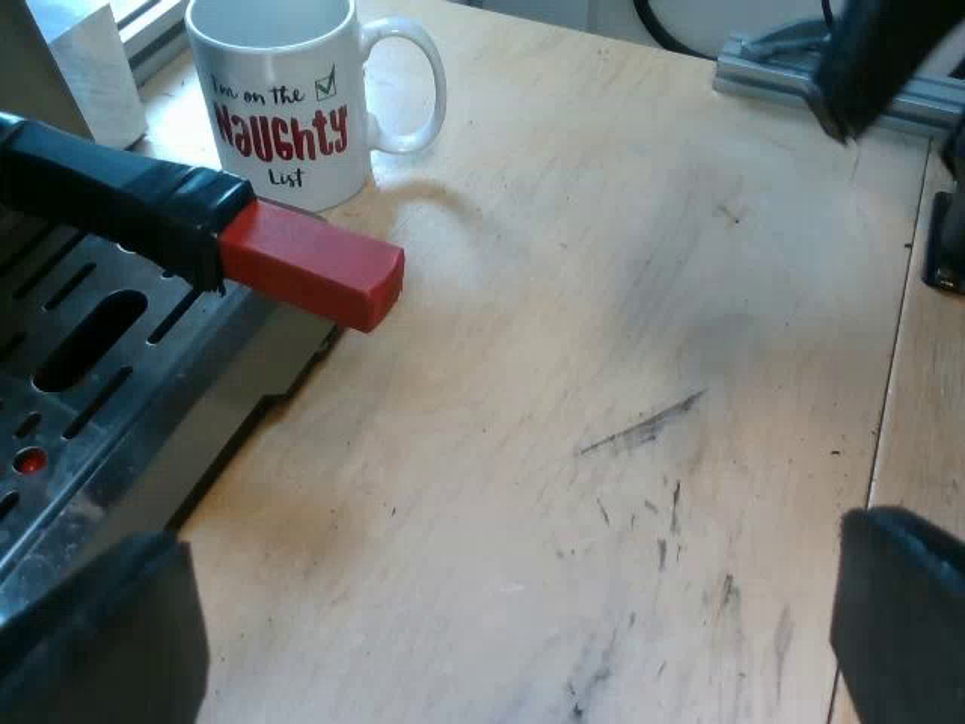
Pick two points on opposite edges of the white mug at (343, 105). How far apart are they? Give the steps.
Physical span: about 12.2 cm
Opposite edges: (205, 105), (445, 105)
Span in pixels = 445 - 205 = 240 px
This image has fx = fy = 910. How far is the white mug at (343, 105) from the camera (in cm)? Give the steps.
Depth = focal length * physical span / span in pixels = 910 * 12.2 / 240 = 46.3 cm
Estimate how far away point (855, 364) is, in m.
0.427
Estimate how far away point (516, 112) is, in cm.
55.6
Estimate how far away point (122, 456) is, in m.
0.317
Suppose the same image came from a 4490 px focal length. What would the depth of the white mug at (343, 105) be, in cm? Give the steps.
Depth = focal length * physical span / span in pixels = 4490 * 12.2 / 240 = 228.2 cm
